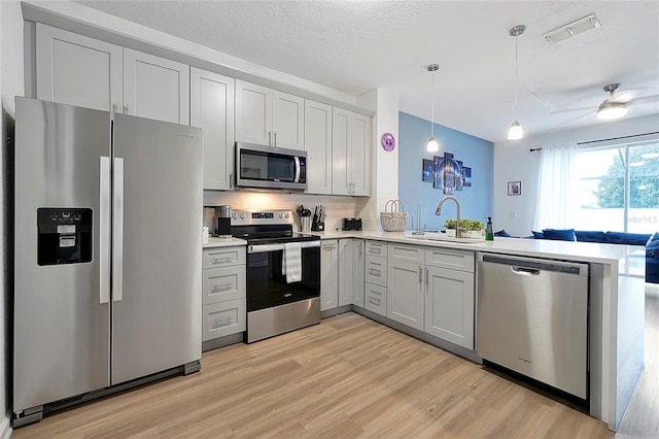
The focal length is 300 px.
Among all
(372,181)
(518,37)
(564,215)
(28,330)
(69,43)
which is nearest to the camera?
(28,330)

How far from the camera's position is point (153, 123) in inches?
76.2

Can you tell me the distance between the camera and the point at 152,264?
6.34 feet

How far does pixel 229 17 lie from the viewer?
7.87ft

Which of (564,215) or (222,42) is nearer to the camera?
(222,42)

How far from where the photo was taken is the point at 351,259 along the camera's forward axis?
3414mm

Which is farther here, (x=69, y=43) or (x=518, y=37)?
(x=518, y=37)

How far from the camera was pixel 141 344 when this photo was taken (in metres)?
1.91

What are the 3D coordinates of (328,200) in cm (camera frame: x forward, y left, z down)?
(391, 1, -25)

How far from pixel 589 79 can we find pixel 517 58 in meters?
1.24

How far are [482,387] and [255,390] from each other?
1480mm

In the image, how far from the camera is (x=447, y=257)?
2451 millimetres

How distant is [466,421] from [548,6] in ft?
9.47

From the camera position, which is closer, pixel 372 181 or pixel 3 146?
pixel 3 146

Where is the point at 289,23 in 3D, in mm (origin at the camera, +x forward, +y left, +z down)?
(2479, 325, -1609)

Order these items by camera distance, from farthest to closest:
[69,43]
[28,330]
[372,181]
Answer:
1. [372,181]
2. [69,43]
3. [28,330]

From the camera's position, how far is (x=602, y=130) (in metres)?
5.29

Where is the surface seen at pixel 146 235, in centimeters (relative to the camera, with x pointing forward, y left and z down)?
(191, 116, 10)

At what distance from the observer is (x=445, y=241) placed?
2539 millimetres

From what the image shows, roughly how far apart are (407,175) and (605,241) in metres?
3.64

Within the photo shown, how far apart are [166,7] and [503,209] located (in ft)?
22.3

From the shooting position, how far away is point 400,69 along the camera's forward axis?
10.8ft

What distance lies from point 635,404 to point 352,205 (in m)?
3.09
